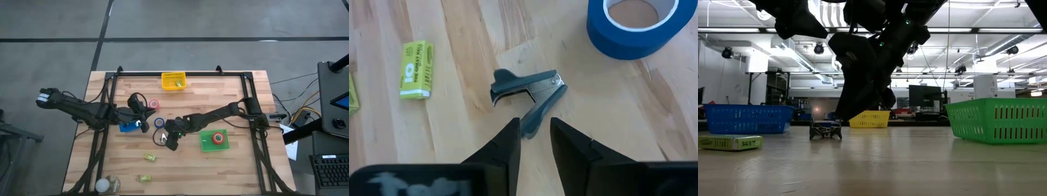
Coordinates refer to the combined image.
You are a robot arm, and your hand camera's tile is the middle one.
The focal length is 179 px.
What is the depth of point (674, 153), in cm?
11.3
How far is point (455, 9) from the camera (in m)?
0.188
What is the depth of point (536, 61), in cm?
15.1
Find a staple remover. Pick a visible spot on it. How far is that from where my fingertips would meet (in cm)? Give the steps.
Where the fingertips would meet: pixel (539, 127), depth ≈ 10.9 cm
Staple remover: pixel (529, 93), depth ≈ 13.8 cm
Ahead = object depth - fingertip depth = 13.8 - 10.9 = 2.9 cm
Right of the fingertips ≈ -0.5 cm
Down from the fingertips ≈ -2.1 cm
Distance = √(ahead² + right² + down²) = √(2.9² + (-0.5)² + (-2.1)²) = 3.6 cm
